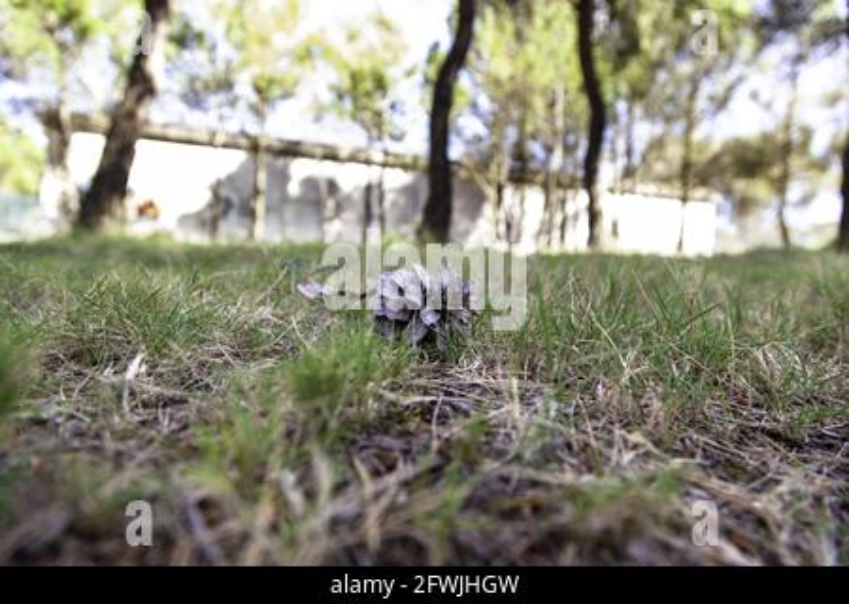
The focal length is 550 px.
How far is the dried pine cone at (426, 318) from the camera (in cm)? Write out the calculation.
Opposite edges: (373, 311), (472, 311)
Actual size ≈ 17.3 cm
Size in pixels = 472 − 373 = 99 px
Distance = focal length × actual size ÷ size in pixels = 550 × 17.3 ÷ 99 = 96.1 cm
